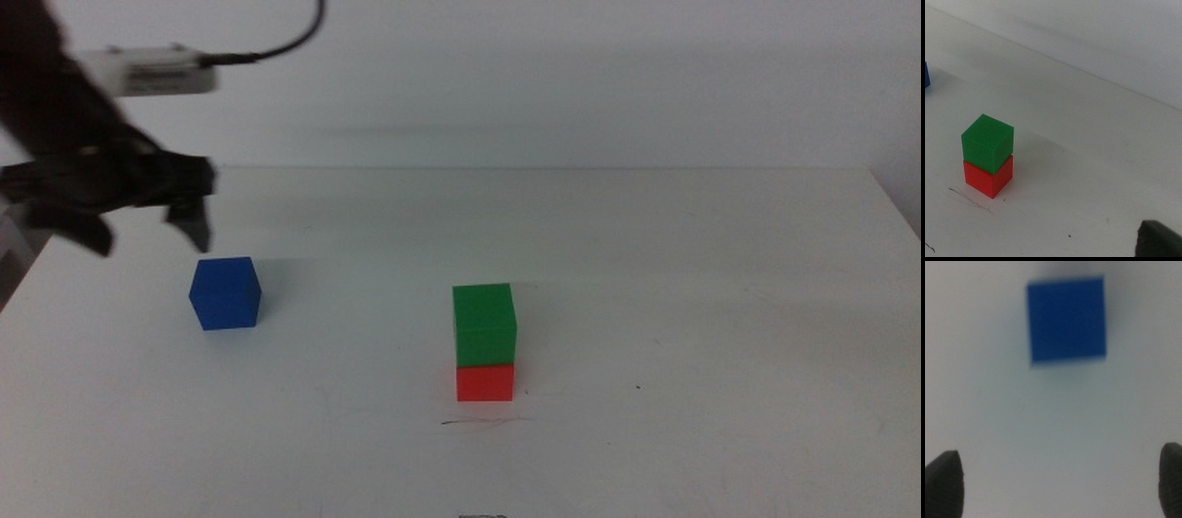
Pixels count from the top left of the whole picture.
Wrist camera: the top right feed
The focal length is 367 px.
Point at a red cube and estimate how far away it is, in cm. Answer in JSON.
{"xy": [988, 180], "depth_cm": 50.5}
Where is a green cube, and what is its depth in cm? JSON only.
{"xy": [987, 139], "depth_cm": 46.4}
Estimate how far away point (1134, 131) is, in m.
0.627
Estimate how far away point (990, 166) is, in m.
0.482
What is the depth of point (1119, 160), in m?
0.581
